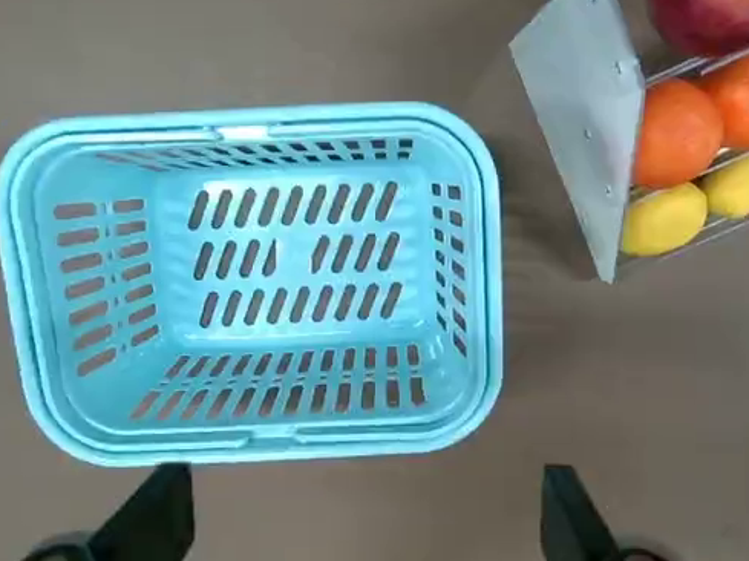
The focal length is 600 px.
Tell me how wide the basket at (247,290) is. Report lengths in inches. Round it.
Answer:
13 inches
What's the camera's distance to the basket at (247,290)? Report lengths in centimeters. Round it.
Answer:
57 centimeters
